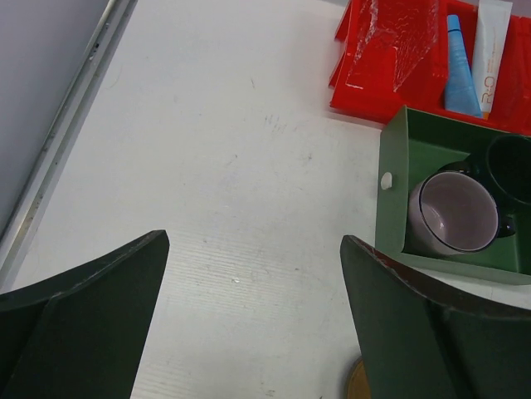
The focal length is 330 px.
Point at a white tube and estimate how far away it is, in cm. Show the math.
Position in the image: (485, 68)
Opposite edges: (472, 56), (500, 60)
Span in the image = √((500 − 472)² + (60 − 56)²) = 28 px
Physical span ≈ 3.6 cm
Depth = focal length × physical span / span in the image = 330 × 3.6 / 28 = 42.4 cm
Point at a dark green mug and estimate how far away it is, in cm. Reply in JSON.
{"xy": [500, 165], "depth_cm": 39.5}
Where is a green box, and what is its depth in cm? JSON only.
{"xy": [419, 141], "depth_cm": 45.1}
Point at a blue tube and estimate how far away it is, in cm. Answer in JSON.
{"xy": [460, 91], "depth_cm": 44.5}
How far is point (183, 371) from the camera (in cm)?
33.0
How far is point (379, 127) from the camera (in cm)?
45.5
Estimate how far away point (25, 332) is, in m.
0.063
